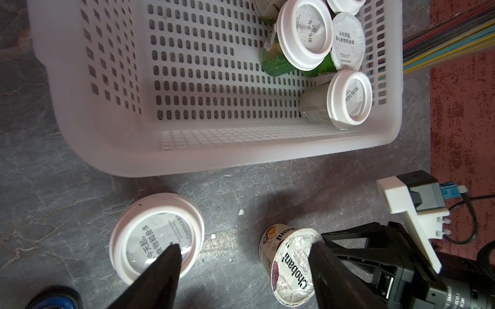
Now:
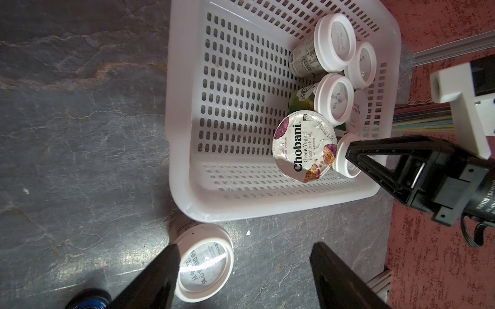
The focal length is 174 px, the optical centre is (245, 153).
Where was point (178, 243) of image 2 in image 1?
[122, 217]
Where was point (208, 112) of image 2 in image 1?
[163, 73]
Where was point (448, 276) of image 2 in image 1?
out of view
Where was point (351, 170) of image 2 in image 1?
[355, 115]
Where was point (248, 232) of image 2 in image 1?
[241, 212]
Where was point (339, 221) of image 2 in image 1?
[359, 192]
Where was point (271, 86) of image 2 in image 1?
[240, 36]
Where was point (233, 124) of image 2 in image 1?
[198, 85]
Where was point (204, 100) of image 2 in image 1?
[156, 59]
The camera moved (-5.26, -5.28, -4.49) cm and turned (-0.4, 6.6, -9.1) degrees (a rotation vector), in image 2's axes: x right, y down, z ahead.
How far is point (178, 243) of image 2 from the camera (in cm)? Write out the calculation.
Same point in image 1: (122, 217)
Lens distortion: small, but non-square pixels can throw off triangulation
Estimated depth ~ 16.9 cm
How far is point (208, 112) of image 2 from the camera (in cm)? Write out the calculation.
Same point in image 1: (163, 73)
Lens distortion: small
Corrected for the turn = (163, 73) rotated by (0.4, -6.6, 9.1) degrees = (152, 52)
Parallax in y = 52 - 112 = -60 px
Pixels from centre = 52 - 153 = -101 px
Depth = (focal length * move down - pixels from centre * move ahead) / parallax = (174 * (-5.28) - (-101) * (-4.49)) / (-60) = (-918.72 - 453.49) / (-60) = -1372.21 / (-60) = 22.9 cm
